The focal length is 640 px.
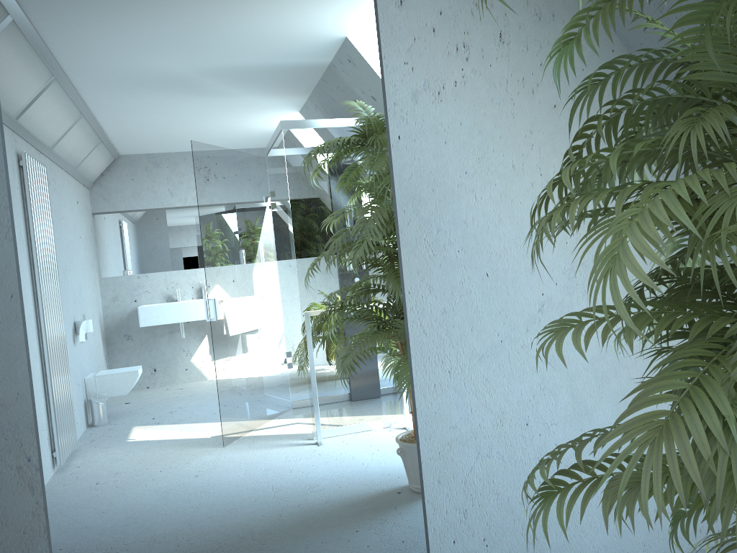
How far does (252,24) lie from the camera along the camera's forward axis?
1913 mm

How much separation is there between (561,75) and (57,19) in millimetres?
1568

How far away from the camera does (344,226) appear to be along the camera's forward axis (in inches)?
78.3

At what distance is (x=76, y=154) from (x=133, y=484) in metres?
0.95

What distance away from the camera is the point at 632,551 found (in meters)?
2.24

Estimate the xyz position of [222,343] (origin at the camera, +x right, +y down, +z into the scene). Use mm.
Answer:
(-435, 198, 1895)

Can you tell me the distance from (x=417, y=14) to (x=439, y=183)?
0.54 m

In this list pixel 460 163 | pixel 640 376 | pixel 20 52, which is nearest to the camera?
pixel 20 52

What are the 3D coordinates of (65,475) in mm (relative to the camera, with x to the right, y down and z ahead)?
(-847, 557, 1787)

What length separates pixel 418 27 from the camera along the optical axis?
203cm

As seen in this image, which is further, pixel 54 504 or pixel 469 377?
pixel 469 377

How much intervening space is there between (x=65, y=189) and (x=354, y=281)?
871mm

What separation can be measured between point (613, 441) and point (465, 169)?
1.08 metres

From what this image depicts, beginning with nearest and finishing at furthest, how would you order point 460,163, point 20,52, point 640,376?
point 20,52 → point 460,163 → point 640,376

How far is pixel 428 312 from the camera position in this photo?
204cm

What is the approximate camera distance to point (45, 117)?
69.6 inches

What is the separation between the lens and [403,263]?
202 centimetres

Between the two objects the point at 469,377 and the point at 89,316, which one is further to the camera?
the point at 469,377

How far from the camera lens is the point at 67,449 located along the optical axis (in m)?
1.79

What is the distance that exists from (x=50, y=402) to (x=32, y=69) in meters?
0.92

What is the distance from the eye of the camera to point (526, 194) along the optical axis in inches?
83.9

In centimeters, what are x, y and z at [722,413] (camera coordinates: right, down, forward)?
(47, 18, 84)
